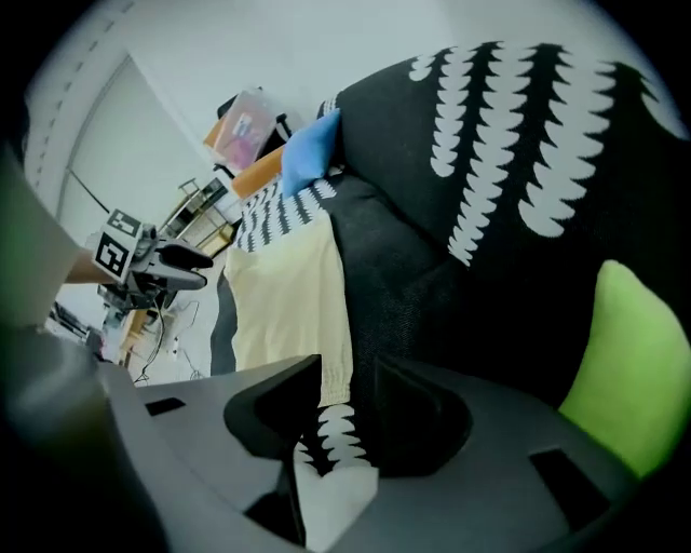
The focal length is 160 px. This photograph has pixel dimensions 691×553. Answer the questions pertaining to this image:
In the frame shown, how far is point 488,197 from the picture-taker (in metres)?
0.124

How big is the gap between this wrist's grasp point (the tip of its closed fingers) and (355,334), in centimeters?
11.1

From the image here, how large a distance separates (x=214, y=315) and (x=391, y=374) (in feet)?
4.366

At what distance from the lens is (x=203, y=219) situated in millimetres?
1311

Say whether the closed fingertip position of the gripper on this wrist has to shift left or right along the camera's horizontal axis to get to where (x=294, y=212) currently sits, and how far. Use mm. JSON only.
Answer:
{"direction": "left", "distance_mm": 154}

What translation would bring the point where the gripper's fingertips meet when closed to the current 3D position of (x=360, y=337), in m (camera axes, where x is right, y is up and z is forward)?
(0.024, -0.027, 0.102)

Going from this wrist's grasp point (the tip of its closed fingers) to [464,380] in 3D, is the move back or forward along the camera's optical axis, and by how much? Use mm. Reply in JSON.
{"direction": "back", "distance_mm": 49}

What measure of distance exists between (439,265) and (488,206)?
0.350 ft

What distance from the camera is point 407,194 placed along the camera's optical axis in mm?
269

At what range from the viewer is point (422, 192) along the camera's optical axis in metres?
0.228

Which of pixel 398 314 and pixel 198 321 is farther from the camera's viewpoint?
pixel 198 321

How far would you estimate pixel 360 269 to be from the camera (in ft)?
0.904

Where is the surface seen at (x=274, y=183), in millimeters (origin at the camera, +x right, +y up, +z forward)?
(-394, 514, 779)

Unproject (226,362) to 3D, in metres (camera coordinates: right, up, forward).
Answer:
(-0.241, -0.170, 0.261)

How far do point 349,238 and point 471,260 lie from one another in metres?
0.225

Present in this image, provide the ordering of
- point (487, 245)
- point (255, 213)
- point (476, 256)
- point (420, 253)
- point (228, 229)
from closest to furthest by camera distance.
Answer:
point (487, 245) < point (476, 256) < point (420, 253) < point (255, 213) < point (228, 229)

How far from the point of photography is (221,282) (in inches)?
17.20

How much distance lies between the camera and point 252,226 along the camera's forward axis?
1.797 feet

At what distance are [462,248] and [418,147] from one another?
0.523 ft

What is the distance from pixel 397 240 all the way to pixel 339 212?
18.2 centimetres

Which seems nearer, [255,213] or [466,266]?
[466,266]

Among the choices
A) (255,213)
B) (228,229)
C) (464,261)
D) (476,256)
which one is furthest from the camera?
(228,229)

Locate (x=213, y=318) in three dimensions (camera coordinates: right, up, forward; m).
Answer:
(-0.953, -0.291, 0.958)

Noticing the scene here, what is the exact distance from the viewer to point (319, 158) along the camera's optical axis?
1.380ft

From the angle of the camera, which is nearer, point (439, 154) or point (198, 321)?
point (439, 154)

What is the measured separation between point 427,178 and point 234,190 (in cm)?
97.5

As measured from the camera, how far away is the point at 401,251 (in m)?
0.264
